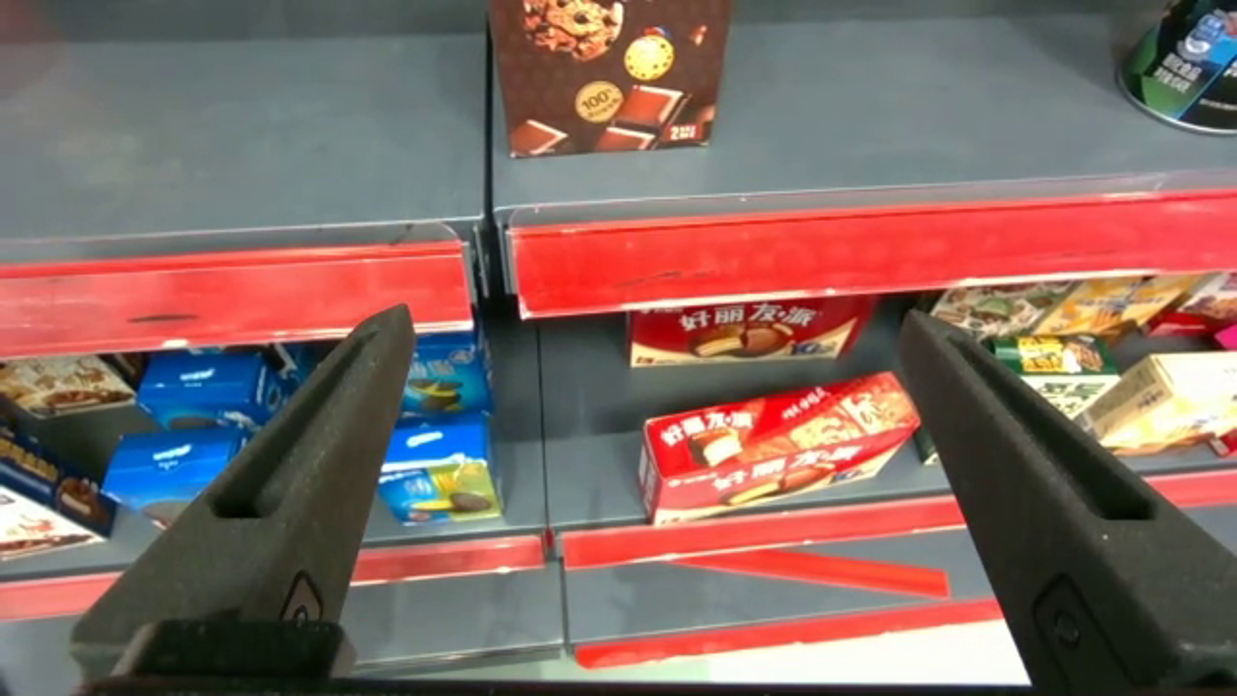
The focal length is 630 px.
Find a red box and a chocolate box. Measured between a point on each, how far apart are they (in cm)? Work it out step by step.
Red box: pixel (745, 453), depth ~ 56.2 cm
Chocolate box: pixel (607, 60), depth ~ 28.4 cm
Offset across the image ~ 25.4 cm
Depth offset = 56.2 - 28.4 = 27.8 cm
Distance = sqrt(offset across the image**2 + depth offset**2) = sqrt(25.4**2 + 27.8**2) = 37.7 cm
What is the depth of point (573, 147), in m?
0.319
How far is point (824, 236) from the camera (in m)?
0.302
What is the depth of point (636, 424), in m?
0.691
